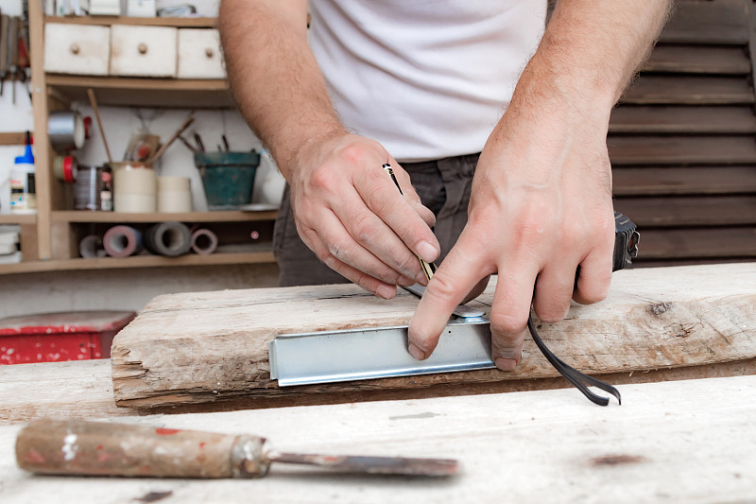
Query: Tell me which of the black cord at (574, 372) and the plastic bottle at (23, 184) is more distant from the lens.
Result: Looks like the plastic bottle.
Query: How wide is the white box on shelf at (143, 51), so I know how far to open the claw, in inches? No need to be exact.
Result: It's about 5 in across.
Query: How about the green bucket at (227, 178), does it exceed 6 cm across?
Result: Yep.
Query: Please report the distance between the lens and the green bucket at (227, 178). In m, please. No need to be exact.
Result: Roughly 1.81 m.
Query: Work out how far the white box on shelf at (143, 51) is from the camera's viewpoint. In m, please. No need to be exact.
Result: 1.70 m.
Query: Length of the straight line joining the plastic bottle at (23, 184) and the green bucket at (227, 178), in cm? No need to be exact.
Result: My estimate is 41 cm.
